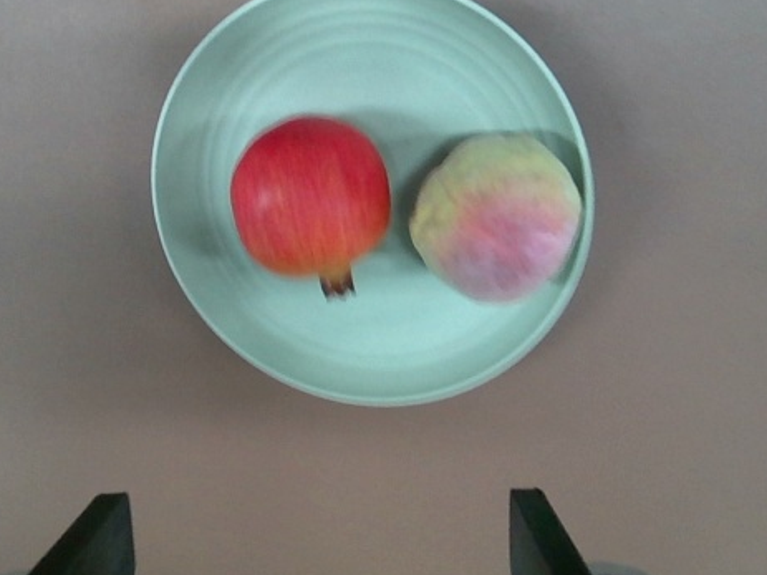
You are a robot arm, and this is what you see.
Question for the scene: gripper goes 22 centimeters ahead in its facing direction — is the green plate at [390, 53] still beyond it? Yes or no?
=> no
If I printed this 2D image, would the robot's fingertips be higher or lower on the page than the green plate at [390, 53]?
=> lower
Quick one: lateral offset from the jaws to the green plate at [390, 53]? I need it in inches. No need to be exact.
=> 1 inch to the right
